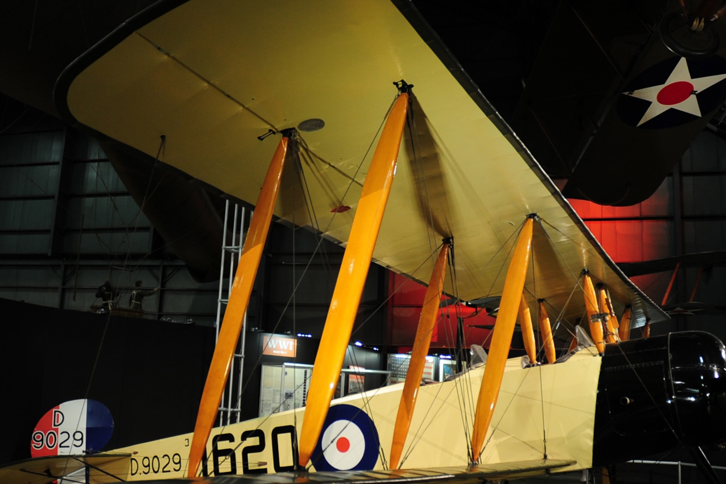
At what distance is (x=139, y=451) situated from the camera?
5314mm

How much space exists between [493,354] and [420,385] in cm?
134

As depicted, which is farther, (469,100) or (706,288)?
(706,288)

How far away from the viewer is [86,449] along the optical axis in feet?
25.8

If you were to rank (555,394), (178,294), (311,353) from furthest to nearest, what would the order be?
1. (178,294)
2. (311,353)
3. (555,394)

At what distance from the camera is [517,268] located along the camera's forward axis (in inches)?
184

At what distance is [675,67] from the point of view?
6.69m

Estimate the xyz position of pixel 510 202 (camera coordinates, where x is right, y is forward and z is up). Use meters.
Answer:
(1.10, 4.74, 0.30)

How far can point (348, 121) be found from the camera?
3767 mm

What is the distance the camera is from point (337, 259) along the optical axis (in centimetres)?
1778

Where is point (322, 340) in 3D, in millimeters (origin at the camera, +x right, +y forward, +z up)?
(-194, 2950, -470)

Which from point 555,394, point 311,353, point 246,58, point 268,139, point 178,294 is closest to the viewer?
point 246,58

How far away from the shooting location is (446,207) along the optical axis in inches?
193

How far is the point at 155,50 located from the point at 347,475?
7.45 feet

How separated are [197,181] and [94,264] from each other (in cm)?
1626

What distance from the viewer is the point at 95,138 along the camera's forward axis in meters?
3.85

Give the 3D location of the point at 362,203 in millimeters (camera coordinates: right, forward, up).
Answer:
(-6, 3153, 197)

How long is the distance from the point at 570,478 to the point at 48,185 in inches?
680

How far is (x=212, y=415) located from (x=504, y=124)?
7.75 ft

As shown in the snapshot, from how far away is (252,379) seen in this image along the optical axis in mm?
12168

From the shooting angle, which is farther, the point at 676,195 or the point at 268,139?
the point at 676,195

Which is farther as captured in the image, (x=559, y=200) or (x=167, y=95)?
(x=559, y=200)

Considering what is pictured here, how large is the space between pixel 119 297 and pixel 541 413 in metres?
15.8
